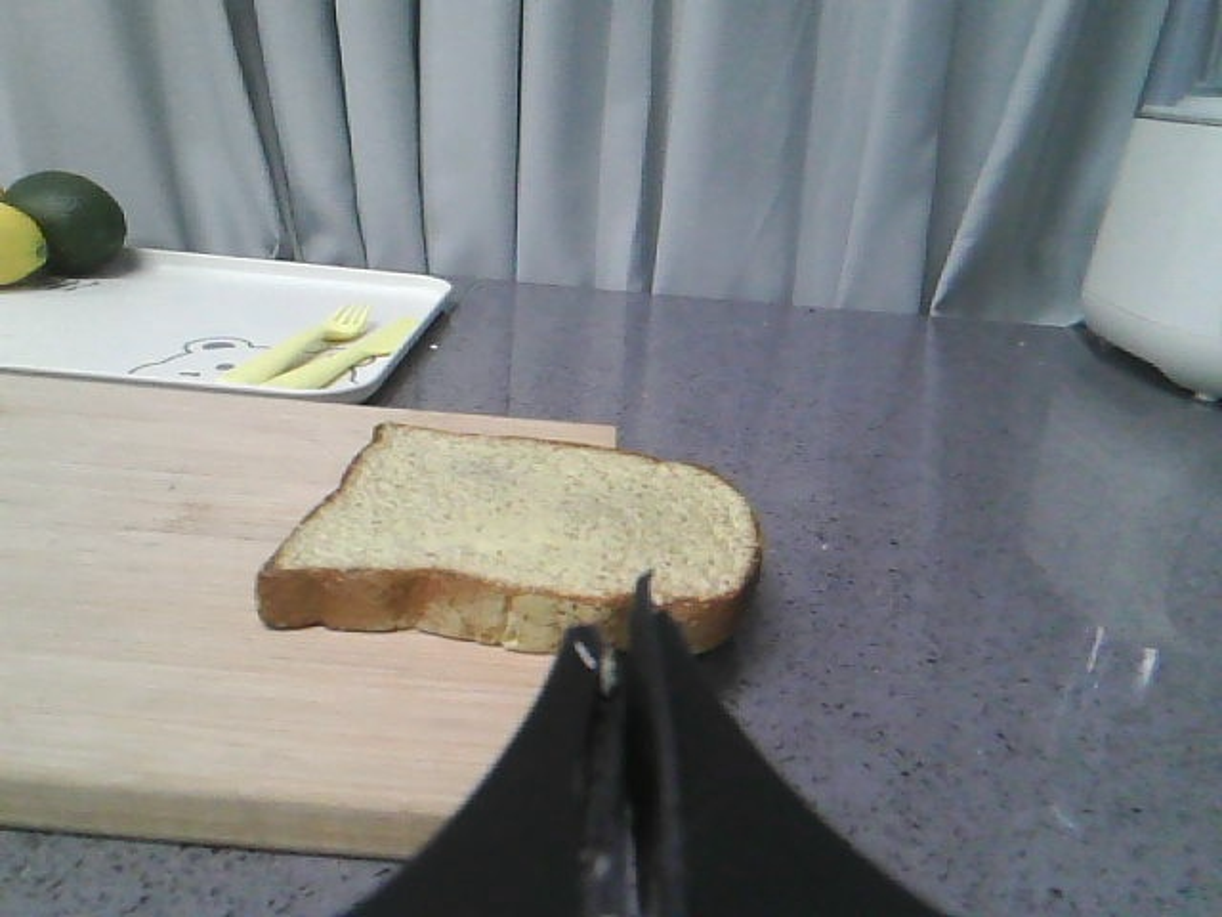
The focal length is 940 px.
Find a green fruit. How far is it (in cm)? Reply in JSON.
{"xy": [83, 220], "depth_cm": 62.4}
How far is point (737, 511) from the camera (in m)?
0.322
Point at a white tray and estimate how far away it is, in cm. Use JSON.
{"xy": [163, 316], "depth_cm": 58.1}
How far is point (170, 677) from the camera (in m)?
0.243
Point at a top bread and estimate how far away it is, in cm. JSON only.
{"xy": [489, 539], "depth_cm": 28.6}
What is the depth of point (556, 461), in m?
0.345
